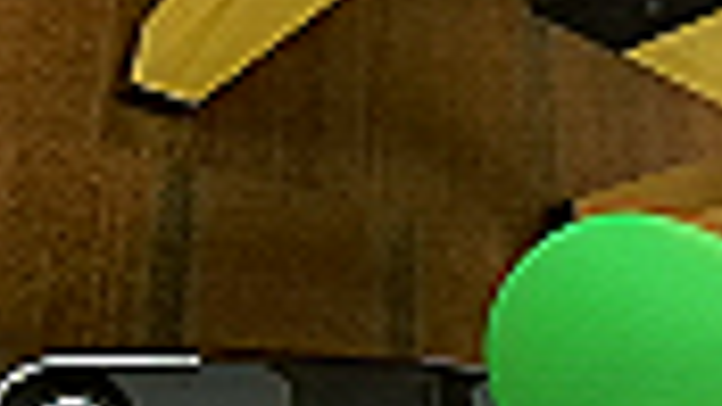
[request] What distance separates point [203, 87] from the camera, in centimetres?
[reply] approximately 81.9 cm
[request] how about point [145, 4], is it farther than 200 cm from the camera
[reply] no
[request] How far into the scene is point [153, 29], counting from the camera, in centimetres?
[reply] approximately 80.0 cm
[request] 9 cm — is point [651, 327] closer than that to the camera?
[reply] no
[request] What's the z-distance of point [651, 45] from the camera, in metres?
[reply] approximately 0.279 m
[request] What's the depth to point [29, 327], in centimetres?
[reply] approximately 79.4 cm
